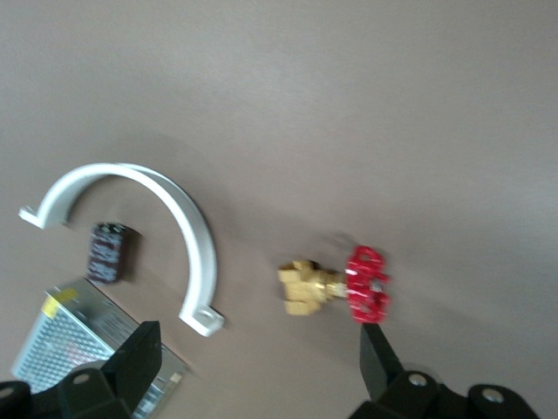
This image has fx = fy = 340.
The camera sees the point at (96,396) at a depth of 9.4 centimeters.
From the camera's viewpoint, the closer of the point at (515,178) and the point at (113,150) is the point at (515,178).
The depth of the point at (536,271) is 22.1 centimeters.
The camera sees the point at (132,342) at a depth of 12.8 centimeters.
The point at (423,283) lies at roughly 24.0 centimeters from the camera.
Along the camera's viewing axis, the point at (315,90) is 23.7 centimeters out.
